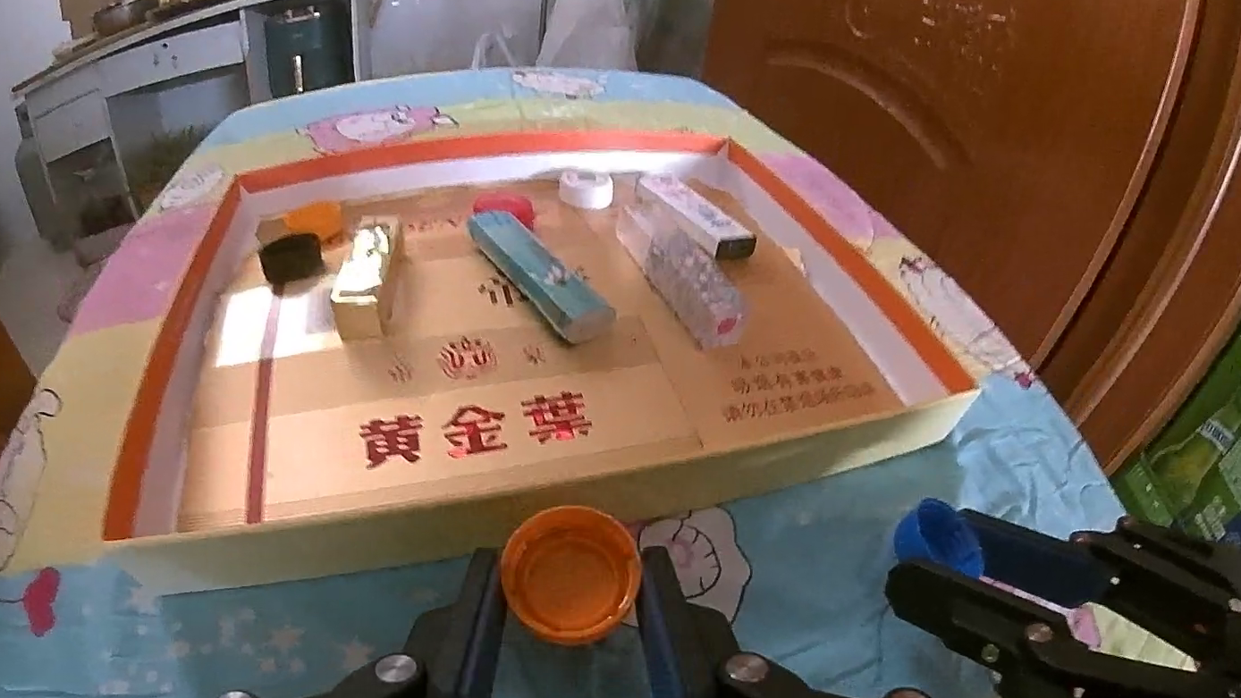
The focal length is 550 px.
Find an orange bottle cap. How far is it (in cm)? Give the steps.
Position in the image: (570, 572)
Edges: (570, 506), (570, 646)
Size in the image = 646 − 506 = 140 px
Real size ≈ 3.0 cm
Distance = focal length × real size / size in the image = 550 × 3.0 / 140 = 11.8 cm
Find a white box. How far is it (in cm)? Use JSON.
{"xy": [696, 215], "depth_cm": 26.4}
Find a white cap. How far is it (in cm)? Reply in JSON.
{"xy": [586, 188], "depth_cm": 27.7}
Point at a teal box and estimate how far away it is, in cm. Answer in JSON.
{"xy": [539, 274], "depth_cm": 21.1}
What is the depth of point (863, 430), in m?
0.159
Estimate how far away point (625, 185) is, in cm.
30.7
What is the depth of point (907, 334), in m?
0.206
